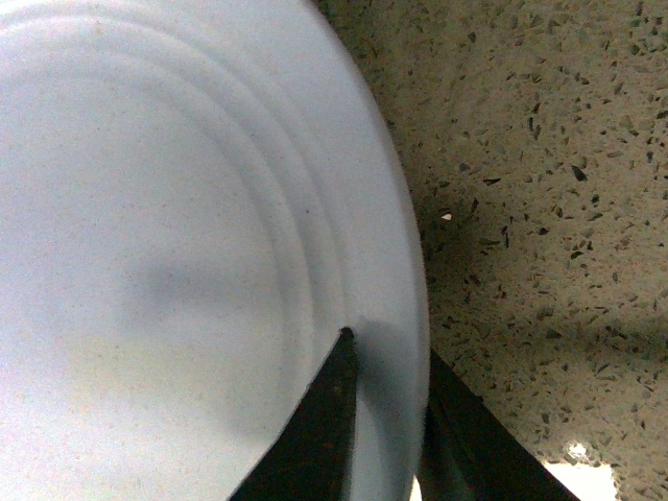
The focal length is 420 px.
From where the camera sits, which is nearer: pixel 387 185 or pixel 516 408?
pixel 387 185

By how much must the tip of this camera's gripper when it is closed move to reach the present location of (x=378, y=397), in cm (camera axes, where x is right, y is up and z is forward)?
(0.1, -0.7, -1.5)

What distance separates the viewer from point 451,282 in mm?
106

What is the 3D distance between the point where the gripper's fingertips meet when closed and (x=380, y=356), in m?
0.016

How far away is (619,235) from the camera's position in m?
0.097

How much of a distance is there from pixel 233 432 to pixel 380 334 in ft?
0.180

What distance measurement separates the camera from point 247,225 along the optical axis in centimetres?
10.9

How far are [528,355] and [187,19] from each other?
0.119 m

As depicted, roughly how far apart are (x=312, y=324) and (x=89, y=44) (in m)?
0.101

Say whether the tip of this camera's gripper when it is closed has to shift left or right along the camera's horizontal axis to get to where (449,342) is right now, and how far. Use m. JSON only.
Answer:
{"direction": "right", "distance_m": 0.022}

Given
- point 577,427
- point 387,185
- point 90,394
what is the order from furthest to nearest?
1. point 90,394
2. point 577,427
3. point 387,185

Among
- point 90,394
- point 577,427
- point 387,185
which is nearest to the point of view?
point 387,185

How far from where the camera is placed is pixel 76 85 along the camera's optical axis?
120mm

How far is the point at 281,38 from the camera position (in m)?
0.090

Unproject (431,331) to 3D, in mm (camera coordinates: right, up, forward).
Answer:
(25, -20, 108)

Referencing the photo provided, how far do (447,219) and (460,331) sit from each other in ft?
0.094

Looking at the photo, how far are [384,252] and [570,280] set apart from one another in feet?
0.166

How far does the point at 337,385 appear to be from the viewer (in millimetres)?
78

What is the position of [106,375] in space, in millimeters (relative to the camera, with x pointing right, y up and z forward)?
(-67, -35, 121)

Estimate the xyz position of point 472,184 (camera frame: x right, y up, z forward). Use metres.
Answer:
(0.034, 0.018, 0.103)

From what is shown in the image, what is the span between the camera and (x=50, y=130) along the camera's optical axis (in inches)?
4.83

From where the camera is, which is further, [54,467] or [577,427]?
[54,467]

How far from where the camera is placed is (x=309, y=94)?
89 millimetres

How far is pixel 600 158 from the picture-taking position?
3.83 inches

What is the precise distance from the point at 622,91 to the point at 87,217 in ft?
0.474

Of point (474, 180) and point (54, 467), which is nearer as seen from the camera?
point (474, 180)

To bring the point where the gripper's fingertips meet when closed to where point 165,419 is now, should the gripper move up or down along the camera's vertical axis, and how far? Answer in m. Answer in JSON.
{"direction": "down", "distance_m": 0.024}
